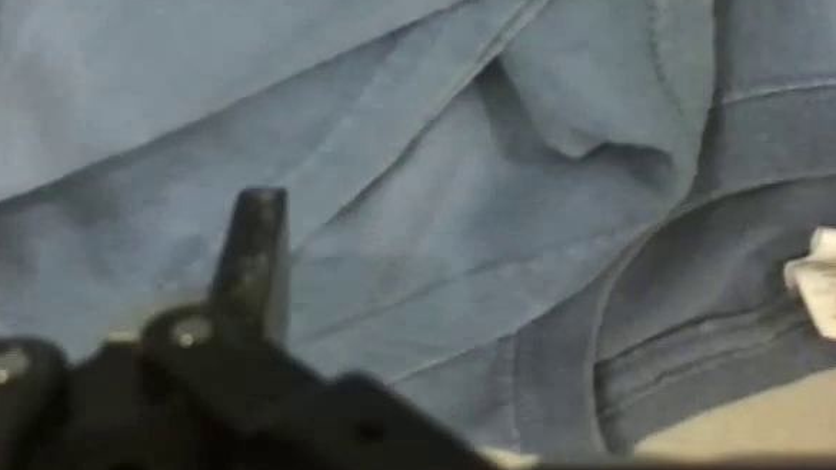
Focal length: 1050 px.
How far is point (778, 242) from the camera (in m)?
0.249
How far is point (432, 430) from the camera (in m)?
0.092
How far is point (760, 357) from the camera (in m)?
0.256
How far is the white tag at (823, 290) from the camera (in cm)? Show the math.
True size: about 2.5 cm
Edge pixels: (816, 231), (830, 340)
Size in pixels = sqrt((830 - 816)^2 + (340 - 231)^2) = 110 px
Distance = focal length * true size / size in pixels = 1050 * 2.5 / 110 = 23.9 cm
